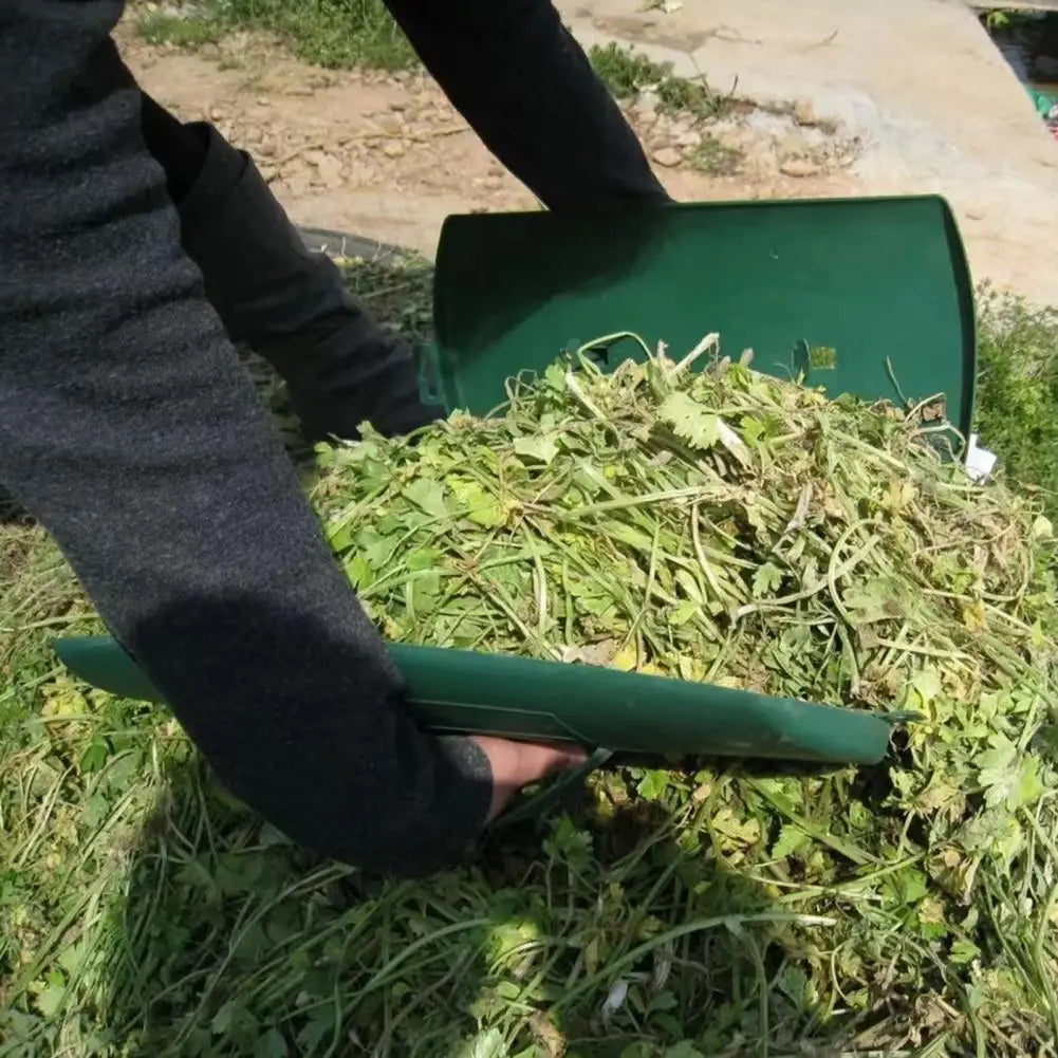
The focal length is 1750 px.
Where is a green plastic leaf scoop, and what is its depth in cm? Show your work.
Position in the image: (577, 706)
Edges: (56, 649), (888, 738)
Size in pixels = sqrt((888 - 56)^2 + (738 - 649)^2) = 837 px
Actual size ≈ 48.0 cm
Depth = focal length * actual size / size in pixels = 1750 * 48.0 / 837 = 100.4 cm
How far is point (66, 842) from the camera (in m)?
1.275
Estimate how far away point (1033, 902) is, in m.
1.139
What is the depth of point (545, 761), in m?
1.088
